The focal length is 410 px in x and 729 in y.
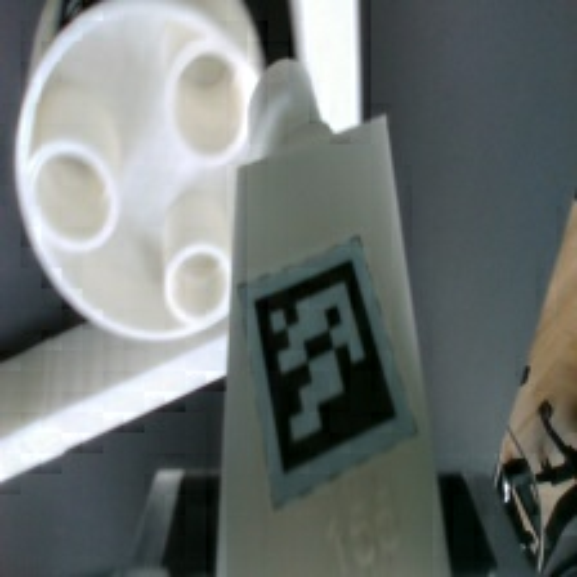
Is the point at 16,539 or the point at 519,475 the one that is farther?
the point at 519,475

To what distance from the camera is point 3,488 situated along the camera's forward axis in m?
0.281

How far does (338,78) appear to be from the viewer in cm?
16.1

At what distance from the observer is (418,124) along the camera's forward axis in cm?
22.3

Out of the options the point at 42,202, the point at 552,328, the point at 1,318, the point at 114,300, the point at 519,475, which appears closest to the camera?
the point at 42,202

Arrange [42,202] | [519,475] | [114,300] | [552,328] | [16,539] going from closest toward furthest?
1. [42,202]
2. [114,300]
3. [16,539]
4. [519,475]
5. [552,328]

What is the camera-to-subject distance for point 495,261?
29.5cm

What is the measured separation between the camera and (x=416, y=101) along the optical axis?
0.708 feet

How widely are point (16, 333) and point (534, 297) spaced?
0.362 m

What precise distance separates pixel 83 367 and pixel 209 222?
0.091 metres

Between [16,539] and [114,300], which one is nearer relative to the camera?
[114,300]

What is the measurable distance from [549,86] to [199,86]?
0.197 metres

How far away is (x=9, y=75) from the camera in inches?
6.41

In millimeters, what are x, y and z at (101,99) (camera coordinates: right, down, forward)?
(-76, -41, 163)

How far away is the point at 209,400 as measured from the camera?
0.290 meters

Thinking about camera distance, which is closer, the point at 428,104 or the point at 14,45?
the point at 14,45

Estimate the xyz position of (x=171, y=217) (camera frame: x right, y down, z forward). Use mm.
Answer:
(-57, -18, 192)

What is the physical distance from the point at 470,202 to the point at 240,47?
17.4 cm

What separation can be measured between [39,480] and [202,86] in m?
0.220

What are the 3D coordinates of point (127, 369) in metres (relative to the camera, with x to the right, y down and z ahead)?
(-0.088, 0.026, 0.217)

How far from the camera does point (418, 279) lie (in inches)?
11.15

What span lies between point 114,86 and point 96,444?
0.572 feet

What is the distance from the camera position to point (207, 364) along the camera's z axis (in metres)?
0.221
